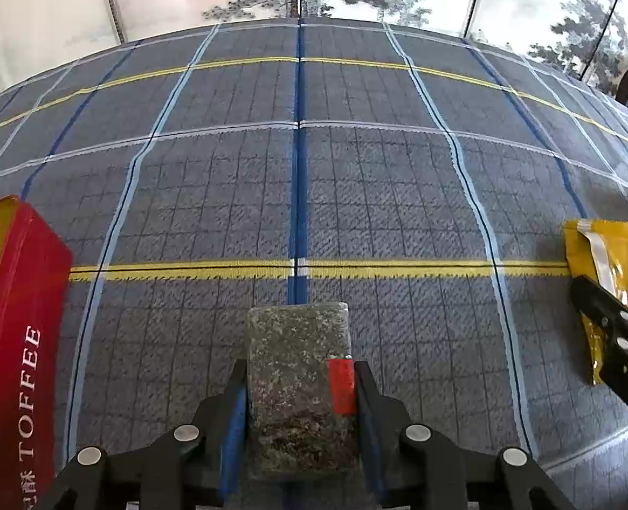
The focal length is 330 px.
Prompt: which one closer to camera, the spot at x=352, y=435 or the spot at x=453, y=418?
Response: the spot at x=352, y=435

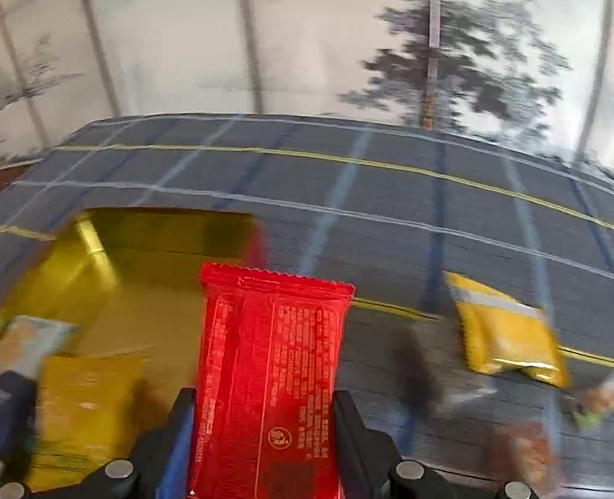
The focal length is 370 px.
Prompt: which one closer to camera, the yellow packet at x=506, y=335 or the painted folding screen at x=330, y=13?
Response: the yellow packet

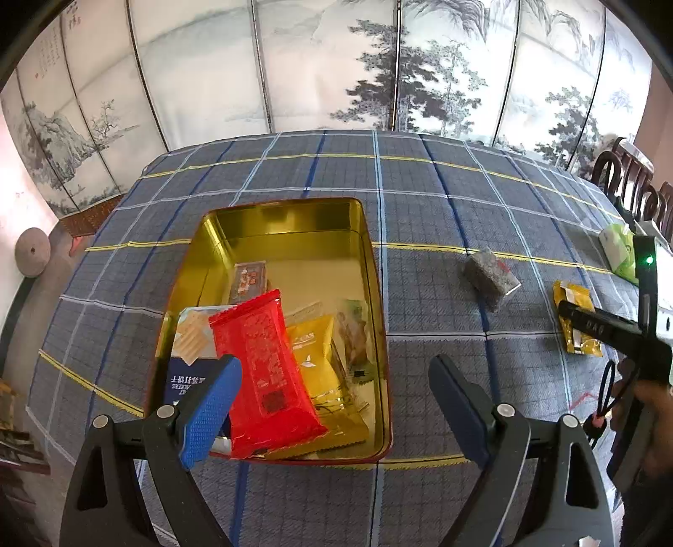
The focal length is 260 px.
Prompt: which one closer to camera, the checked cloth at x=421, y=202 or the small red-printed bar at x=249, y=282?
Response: the small red-printed bar

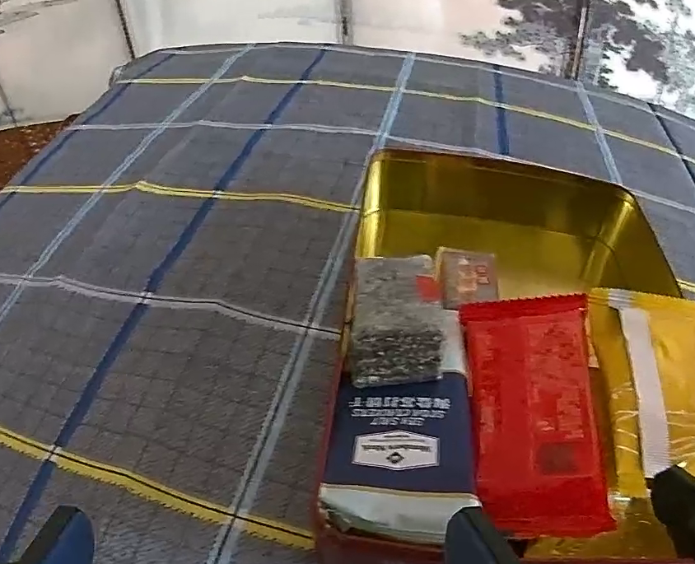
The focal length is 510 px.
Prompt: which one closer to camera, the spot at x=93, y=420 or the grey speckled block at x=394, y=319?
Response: the grey speckled block at x=394, y=319

